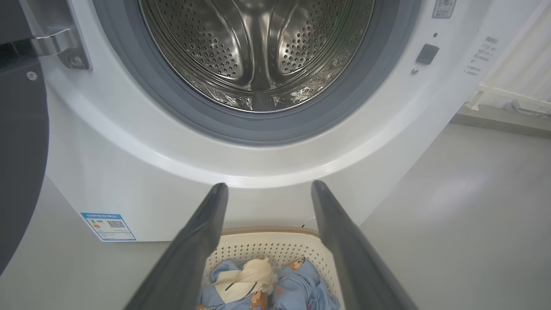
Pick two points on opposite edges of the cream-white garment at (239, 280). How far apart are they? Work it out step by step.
Real size ≈ 10.0 cm
Edges: (215, 286), (272, 274)
Size in pixels = √((272 − 215)² + (286 − 274)²) = 58 px
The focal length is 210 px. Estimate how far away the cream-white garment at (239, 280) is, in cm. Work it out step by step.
Distance = focal length × real size ÷ size in pixels = 210 × 10.0 ÷ 58 = 36.2 cm
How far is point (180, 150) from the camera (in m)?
0.29
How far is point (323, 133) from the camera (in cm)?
31.3
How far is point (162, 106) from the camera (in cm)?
24.3
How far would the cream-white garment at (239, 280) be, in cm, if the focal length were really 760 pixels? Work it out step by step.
Distance = focal length × real size ÷ size in pixels = 760 × 10.0 ÷ 58 = 131.0 cm
